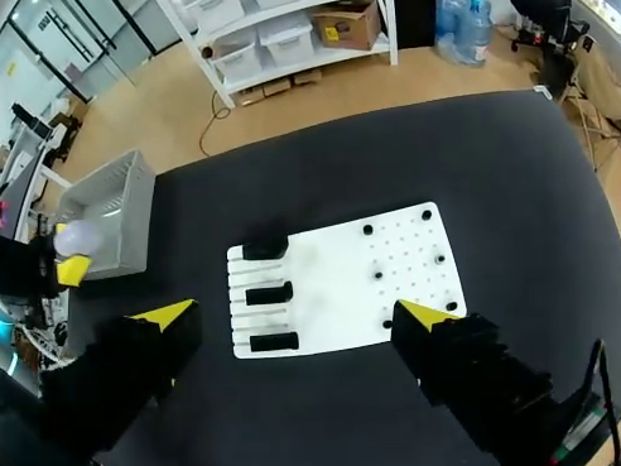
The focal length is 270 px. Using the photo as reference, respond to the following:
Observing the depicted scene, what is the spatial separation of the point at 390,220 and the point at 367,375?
198 mm

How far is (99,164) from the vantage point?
6.294ft

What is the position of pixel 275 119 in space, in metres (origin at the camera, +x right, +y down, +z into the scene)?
(-0.208, -0.679, 1.491)

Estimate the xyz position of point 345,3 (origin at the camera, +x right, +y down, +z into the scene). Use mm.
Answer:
(213, -1328, 1115)

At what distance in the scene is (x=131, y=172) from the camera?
1.309 ft

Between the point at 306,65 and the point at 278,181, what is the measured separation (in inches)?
53.56

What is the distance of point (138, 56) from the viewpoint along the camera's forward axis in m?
2.374

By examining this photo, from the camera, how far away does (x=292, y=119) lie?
4.794 ft

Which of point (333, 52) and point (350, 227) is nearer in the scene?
point (350, 227)

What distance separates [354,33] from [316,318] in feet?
5.079

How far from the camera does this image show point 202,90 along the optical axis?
181.9 centimetres

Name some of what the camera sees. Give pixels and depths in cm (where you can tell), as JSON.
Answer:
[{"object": "board", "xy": [346, 248], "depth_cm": 33.8}, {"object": "grey basket", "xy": [120, 219]}]

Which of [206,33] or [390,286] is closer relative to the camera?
[390,286]

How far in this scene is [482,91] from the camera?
1.221 metres

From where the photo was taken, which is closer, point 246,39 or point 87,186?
point 87,186

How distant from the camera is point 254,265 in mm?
358

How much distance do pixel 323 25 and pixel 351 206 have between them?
56.37 inches

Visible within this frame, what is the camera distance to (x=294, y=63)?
1.397m
